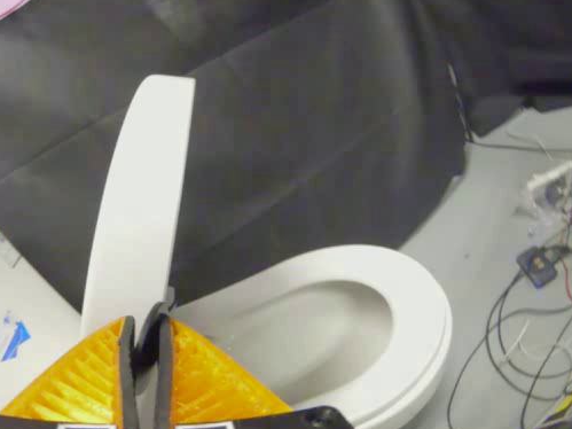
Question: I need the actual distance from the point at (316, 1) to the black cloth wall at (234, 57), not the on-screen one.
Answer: 0.287 m.

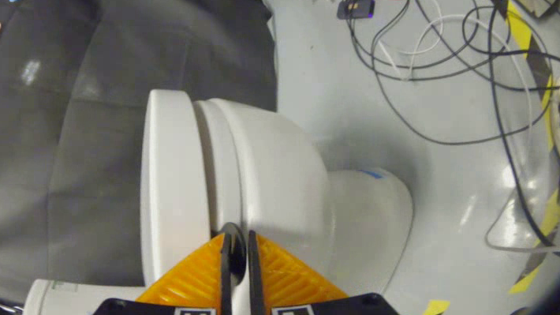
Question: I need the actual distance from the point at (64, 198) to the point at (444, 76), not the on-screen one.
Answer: 0.877 m.

